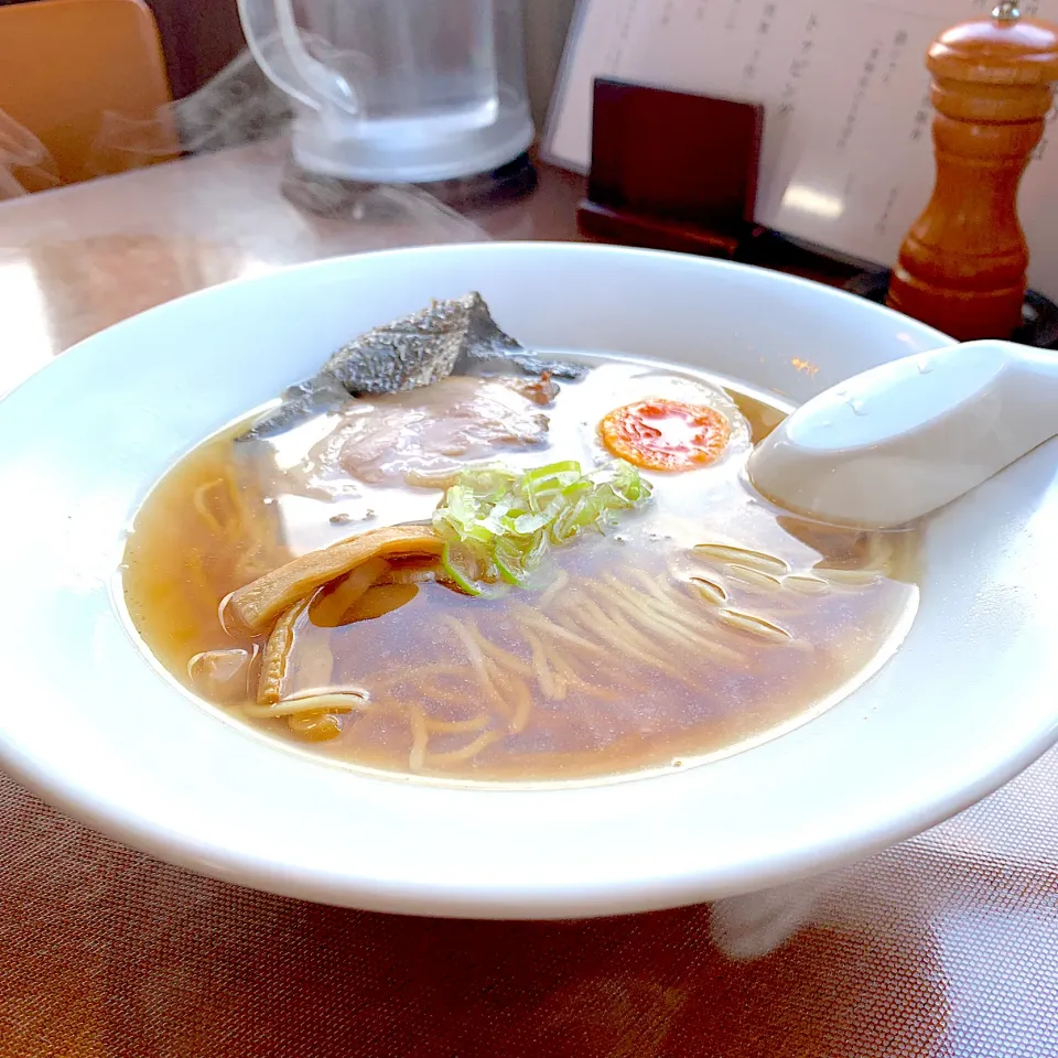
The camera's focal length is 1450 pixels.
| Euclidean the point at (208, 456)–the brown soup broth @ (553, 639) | 4 in. |
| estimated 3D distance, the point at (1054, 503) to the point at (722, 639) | 3 in. |
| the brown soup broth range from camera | 13 in. |
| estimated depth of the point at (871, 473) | 14 in. |
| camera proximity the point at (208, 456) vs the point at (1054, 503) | The point at (1054, 503). |
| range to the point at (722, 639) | 13 in. |
